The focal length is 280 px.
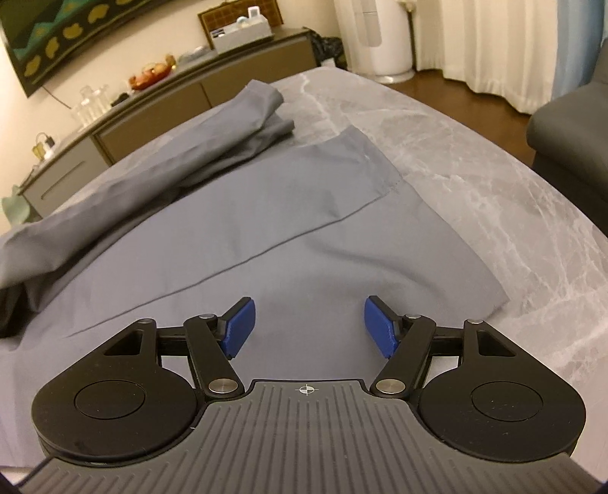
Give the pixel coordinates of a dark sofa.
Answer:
(570, 125)

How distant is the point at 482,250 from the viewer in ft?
0.573

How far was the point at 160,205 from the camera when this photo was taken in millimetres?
283

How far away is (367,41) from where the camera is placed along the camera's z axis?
1.252 metres

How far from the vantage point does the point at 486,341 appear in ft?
0.238

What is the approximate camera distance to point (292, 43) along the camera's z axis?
1.100 meters

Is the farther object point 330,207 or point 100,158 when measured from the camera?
point 100,158

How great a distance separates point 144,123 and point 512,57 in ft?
5.965

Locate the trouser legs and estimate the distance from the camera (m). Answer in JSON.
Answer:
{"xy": [266, 213], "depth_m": 0.239}

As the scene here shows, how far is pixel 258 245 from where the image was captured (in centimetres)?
21.8

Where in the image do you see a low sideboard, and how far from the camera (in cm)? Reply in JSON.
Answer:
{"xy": [152, 110], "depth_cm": 104.1}

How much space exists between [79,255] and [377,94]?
1.490ft

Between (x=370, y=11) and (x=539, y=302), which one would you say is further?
(x=370, y=11)

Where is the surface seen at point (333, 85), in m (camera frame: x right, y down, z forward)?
(0.037, -0.256, 0.409)

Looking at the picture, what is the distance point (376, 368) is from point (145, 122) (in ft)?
4.503

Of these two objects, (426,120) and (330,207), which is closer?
(330,207)

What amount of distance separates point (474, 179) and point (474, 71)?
1503 mm

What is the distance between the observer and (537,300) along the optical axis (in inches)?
5.49

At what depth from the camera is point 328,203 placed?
23.0 cm

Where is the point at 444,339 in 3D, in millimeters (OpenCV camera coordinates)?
(43, 31, 79)
